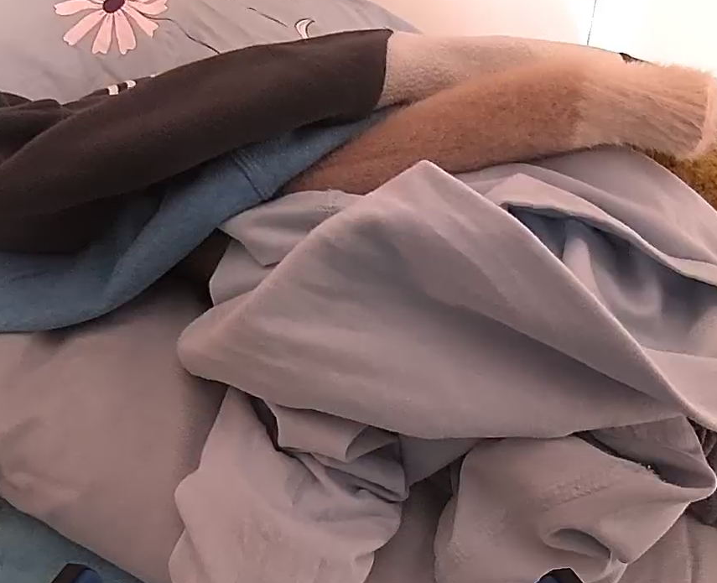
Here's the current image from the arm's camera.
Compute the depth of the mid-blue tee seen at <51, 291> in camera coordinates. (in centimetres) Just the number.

18.6

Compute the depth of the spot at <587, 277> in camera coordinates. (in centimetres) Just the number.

14.6

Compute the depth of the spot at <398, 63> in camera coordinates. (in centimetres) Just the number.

18.3

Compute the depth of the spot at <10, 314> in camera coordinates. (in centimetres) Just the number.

17.9

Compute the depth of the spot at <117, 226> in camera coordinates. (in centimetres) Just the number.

19.5

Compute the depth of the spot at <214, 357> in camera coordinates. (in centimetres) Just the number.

15.1

